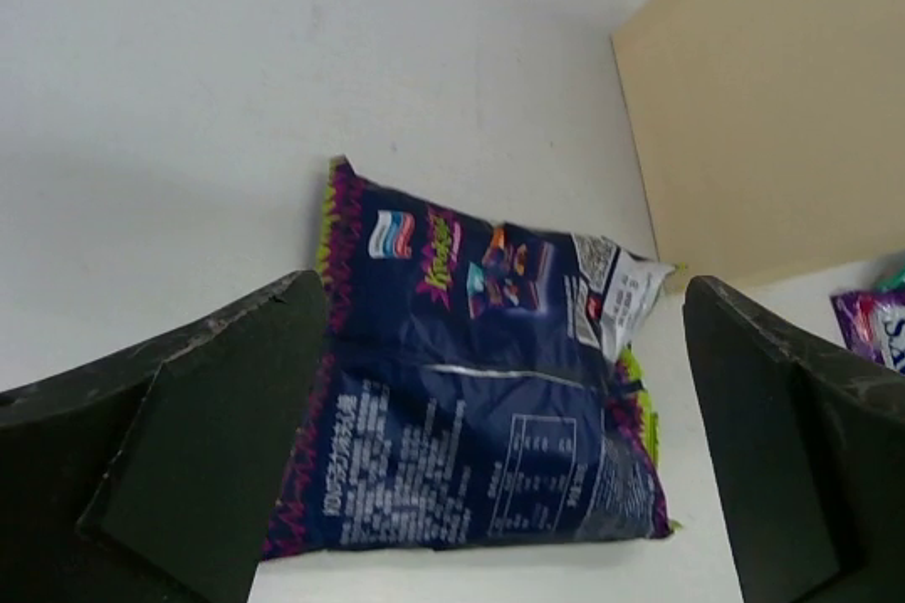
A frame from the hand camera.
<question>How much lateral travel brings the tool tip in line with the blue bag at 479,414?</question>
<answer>0.6in to the left</answer>
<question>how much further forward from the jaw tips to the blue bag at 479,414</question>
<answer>About 1.7in</answer>
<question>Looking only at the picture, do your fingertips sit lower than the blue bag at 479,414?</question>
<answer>No</answer>
